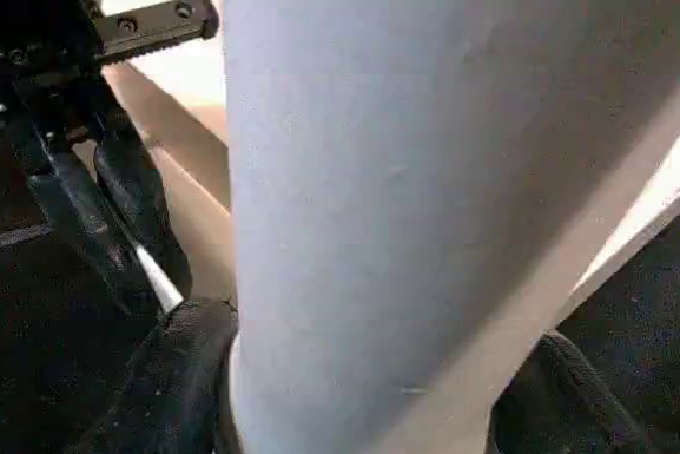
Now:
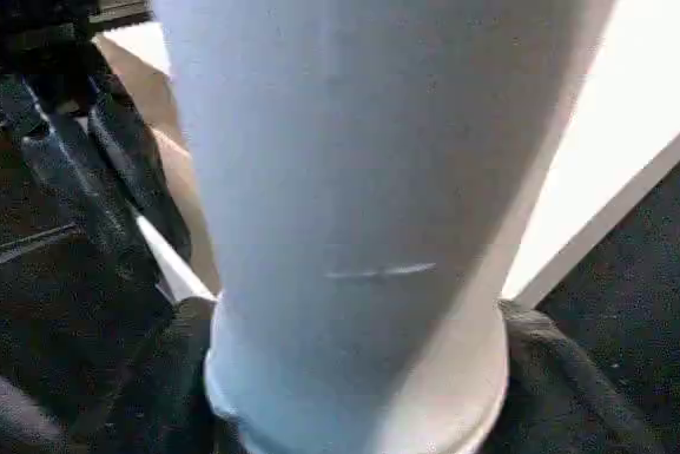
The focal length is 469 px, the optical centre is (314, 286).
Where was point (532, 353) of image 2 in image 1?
on the gripper
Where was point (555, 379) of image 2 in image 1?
on the gripper
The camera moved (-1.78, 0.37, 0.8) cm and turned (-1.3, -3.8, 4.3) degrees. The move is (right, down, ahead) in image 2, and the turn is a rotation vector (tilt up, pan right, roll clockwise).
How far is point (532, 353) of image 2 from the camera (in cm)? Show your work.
Same point in image 1: it moves with the camera, so can't triangulate
Depth ~ 7.8 cm
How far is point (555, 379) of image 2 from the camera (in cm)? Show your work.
Same point in image 1: it moves with the camera, so can't triangulate
Depth ~ 7.2 cm
